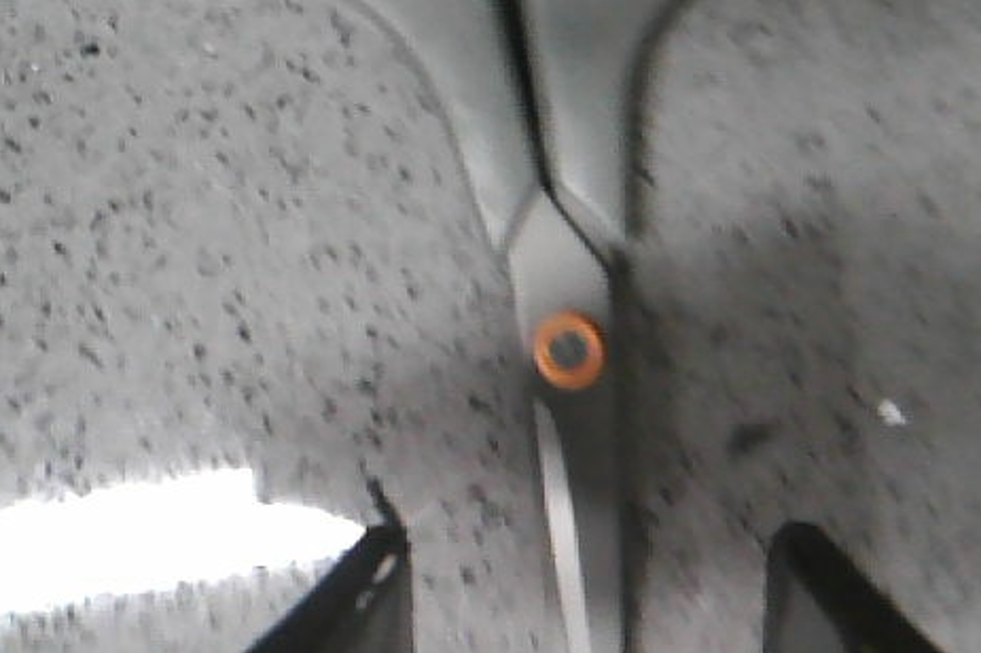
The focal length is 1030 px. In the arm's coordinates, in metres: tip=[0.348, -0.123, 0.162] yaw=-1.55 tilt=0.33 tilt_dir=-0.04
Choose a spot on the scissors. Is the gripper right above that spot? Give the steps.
Scissors: pixel (545, 157)
Going straight down, the gripper lands at: (595, 504)
Error right in the image ≈ -0.007 m
Error up in the image ≈ 0.056 m
Image right, in the arm's axes = (cos(yaw), sin(yaw)) = (cos(-1.55), sin(-1.55)) = (0.021, -1.000)
Image up, in the arm's axes = (-sin(yaw), cos(yaw)) = (1.000, 0.021)
Move = error right · image right + error up · image up = -0.007 · (0.021, -1.000) + 0.056 · (1.000, 0.021) = (0.056, 0.008) m
Target = tip + move = (0.348, -0.123) + (0.056, 0.008) = (0.404, -0.115) m
Distance to move = √(0.056² + 0.008²) = 0.057 m
Lined up (within 0.02 m)? 0.057 ≥ 0.02, so no
